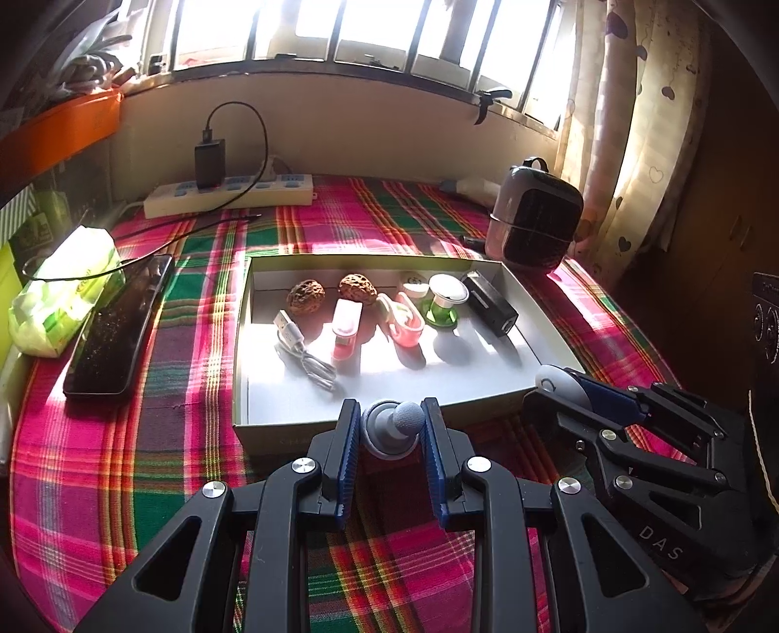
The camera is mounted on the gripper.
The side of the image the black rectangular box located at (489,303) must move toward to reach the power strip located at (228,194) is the left.
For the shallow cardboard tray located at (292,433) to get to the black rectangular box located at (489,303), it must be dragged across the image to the right.
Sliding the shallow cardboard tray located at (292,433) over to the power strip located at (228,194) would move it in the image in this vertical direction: up.
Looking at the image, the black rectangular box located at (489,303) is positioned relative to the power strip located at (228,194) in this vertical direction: down.
